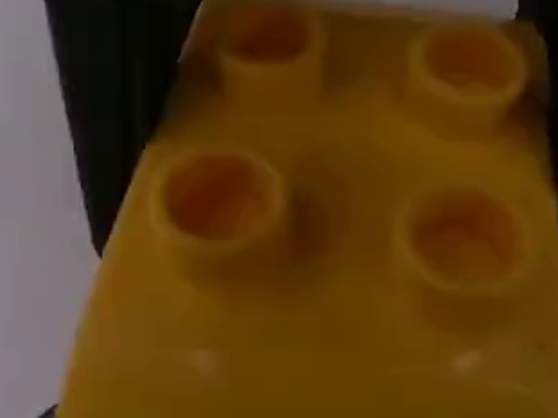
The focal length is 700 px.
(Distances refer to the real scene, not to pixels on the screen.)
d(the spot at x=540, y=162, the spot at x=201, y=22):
3.3 cm
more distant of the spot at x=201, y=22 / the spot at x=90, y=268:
The spot at x=90, y=268
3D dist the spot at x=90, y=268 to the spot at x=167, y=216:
7.4 cm
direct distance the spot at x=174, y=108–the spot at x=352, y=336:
2.4 cm
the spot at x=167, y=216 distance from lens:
5.2 cm
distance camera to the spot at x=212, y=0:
6.5 cm
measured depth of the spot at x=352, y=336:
4.9 cm
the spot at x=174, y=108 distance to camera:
5.9 cm
